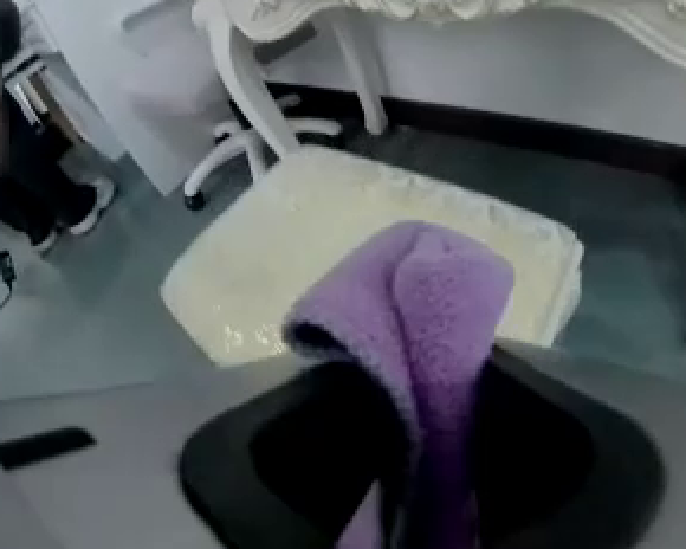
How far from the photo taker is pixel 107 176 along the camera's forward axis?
1486 mm

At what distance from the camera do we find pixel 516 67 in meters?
0.66

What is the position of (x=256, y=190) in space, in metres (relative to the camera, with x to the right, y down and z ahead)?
(-0.100, -0.091, 0.402)

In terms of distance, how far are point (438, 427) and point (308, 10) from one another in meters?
0.49

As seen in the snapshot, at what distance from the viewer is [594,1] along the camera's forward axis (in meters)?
0.19

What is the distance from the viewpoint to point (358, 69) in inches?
34.19

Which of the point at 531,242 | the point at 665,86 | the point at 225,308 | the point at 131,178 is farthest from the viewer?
the point at 131,178

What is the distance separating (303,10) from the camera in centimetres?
39.7

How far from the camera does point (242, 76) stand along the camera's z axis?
0.63m

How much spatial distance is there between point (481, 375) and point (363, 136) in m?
1.11

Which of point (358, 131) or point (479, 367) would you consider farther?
point (358, 131)

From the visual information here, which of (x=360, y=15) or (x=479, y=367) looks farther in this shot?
(x=360, y=15)

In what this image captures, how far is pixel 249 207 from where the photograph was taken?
0.39 meters

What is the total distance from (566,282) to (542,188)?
2.047 feet

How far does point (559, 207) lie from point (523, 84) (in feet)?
1.04

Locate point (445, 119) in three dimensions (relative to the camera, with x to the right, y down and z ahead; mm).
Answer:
(288, -438, 922)

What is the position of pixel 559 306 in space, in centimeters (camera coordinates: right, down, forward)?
(16.7, 3.3, 25.5)

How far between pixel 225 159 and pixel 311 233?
2.935 ft

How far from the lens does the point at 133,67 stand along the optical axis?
0.92 metres

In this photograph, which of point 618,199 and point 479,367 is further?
point 618,199

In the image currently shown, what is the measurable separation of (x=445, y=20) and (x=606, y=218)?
0.62m

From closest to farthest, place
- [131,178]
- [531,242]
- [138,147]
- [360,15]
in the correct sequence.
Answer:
[531,242] → [360,15] → [138,147] → [131,178]

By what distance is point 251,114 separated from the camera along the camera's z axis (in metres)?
0.70
